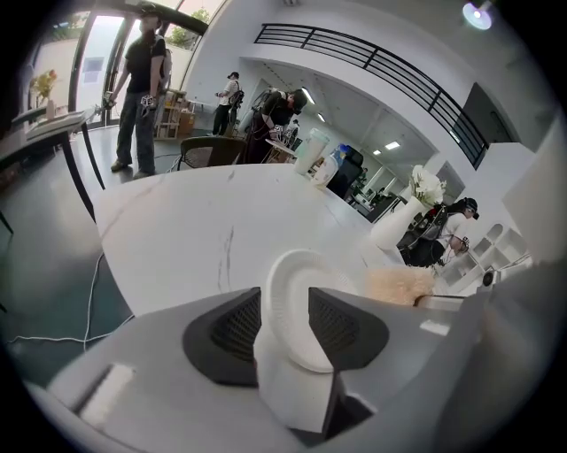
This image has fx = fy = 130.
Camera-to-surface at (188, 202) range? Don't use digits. seventeen centimetres
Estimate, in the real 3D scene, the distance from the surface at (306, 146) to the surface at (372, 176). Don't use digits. six hundred twenty-two centimetres
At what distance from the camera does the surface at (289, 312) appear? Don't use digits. thirteen centimetres
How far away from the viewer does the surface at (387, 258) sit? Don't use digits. thirty-eight centimetres
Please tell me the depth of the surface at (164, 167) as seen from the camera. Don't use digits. one hundred thirty-six centimetres
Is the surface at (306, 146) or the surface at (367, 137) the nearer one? the surface at (306, 146)
